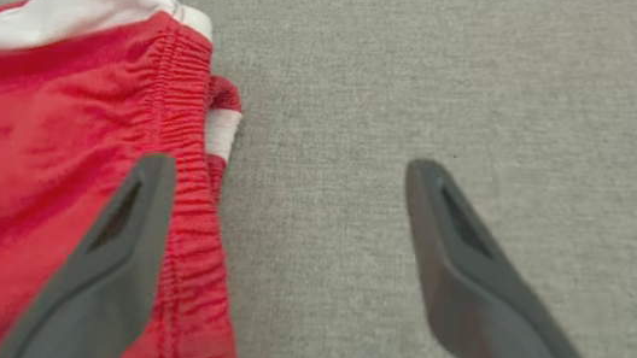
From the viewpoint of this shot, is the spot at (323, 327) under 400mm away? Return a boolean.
true
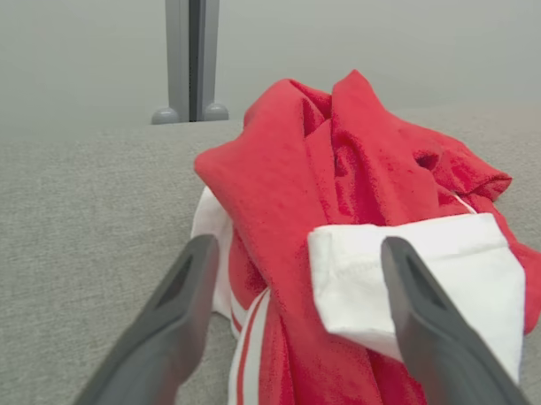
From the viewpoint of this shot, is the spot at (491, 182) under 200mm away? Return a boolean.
false
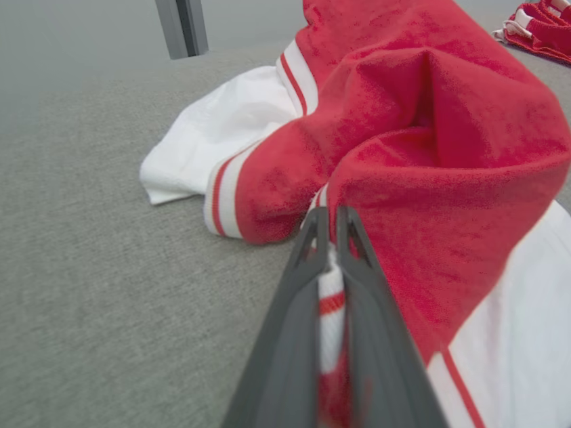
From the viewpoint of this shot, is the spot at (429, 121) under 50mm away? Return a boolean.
false
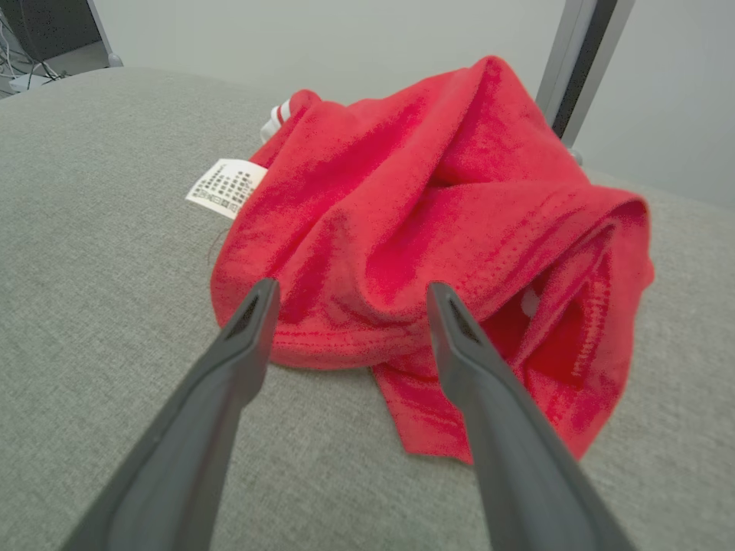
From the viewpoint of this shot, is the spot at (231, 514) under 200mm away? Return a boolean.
true
